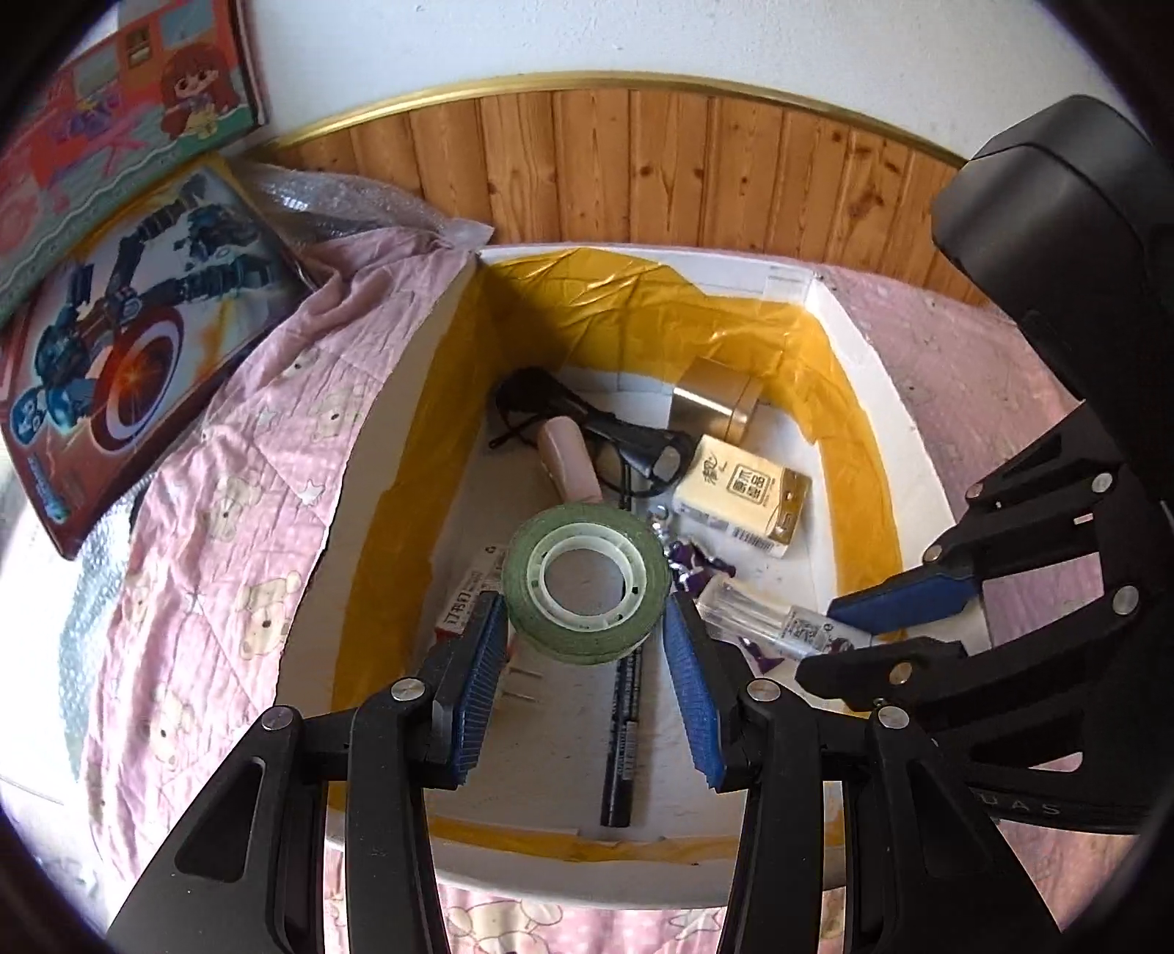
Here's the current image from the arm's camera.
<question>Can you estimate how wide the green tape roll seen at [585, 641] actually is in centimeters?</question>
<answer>roughly 4.6 cm</answer>
